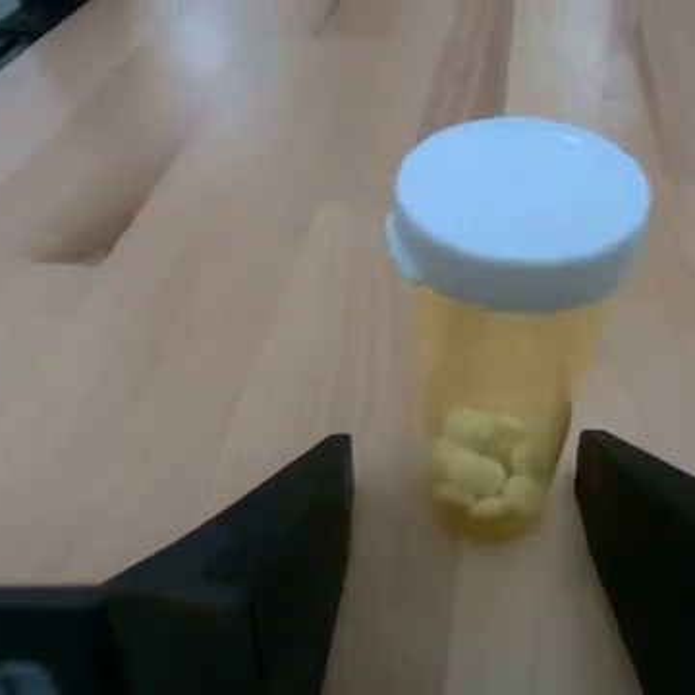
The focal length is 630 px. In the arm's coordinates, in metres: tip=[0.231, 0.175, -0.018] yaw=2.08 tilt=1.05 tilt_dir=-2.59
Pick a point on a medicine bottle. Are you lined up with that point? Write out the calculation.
Medicine bottle: pixel (518, 331)
Where the gripper would land if it went straight down: (465, 456)
Gap right in the image ≈ 0.004 m
Gap up in the image ≈ -0.015 m (measured parallel to the ground, though from here the point appears above the landing spot)
Image right, in the arm's axes = (cos(yaw), sin(yaw)) = (cos(2.08), sin(2.08)) = (-0.487, 0.873)
Image up, in the arm's axes = (-sin(yaw), cos(yaw)) = (-0.873, -0.487)
Move = gap right · image right + gap up · image up = 0.004 · (-0.487, 0.873) + (-0.015) · (-0.873, -0.487) = (0.011, 0.011) m
Goal = tip + move = (0.231, 0.175) + (0.011, 0.011) = (0.242, 0.186) m
Distance to move = √(0.011² + 0.011²) = 0.016 m
Lined up (within 0.02 m)? 0.016 < 0.02, so yes
